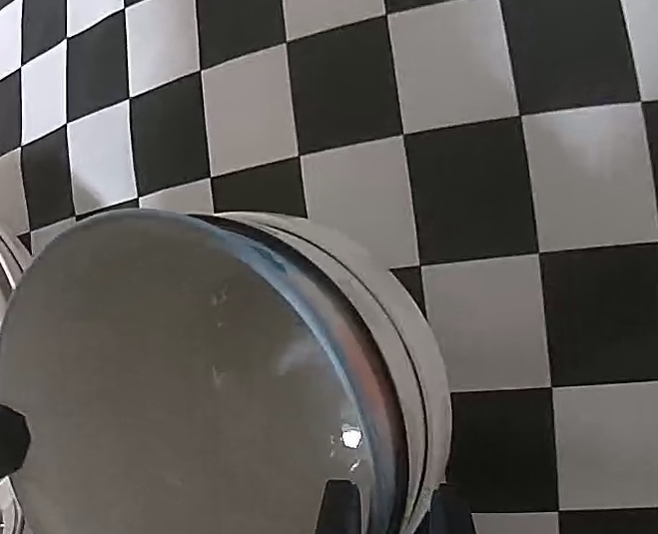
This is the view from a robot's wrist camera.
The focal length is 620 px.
Report the depth difference of the spot at pixel (107, 91) with respect to the spot at pixel (551, 29).
Relative to the spot at pixel (551, 29), the spot at pixel (107, 91) is further back by 7.6 centimeters.

Quick one: depth of the spot at pixel (564, 136)?
The camera depth at the spot at pixel (564, 136) is 17.9 centimeters.

For the spot at pixel (472, 425) and the spot at pixel (326, 303), whose distance to the camera is larger?
Depth comparison of the spot at pixel (472, 425) and the spot at pixel (326, 303): the farther is the spot at pixel (472, 425).

What is the direct line distance between the spot at pixel (107, 91) and the spot at pixel (564, 136)?
Measured in 3D, the distance from the spot at pixel (107, 91) to the spot at pixel (564, 136) is 19.0 centimeters.

How far off is the spot at pixel (413, 147) from whoever took this picture?
The image puts the spot at pixel (413, 147) at a depth of 19.9 centimeters.

